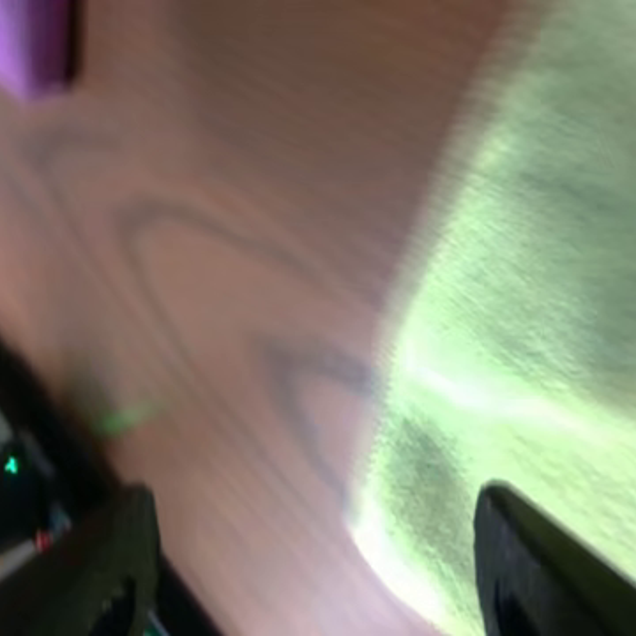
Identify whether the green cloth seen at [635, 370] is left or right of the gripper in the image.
It's right for the green cloth seen at [635, 370].
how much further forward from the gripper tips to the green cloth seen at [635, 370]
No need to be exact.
4cm.
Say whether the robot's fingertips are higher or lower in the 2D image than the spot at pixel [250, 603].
In the 2D image, the robot's fingertips appear higher than the spot at pixel [250, 603].
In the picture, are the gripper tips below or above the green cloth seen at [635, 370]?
The gripper tips appear below the green cloth seen at [635, 370] in the picture.
